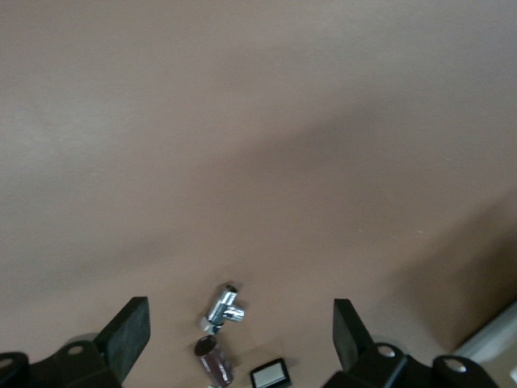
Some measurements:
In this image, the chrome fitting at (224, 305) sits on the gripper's left.
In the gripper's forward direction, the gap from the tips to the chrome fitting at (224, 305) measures 19.1 cm.
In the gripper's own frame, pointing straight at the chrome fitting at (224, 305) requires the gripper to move down.
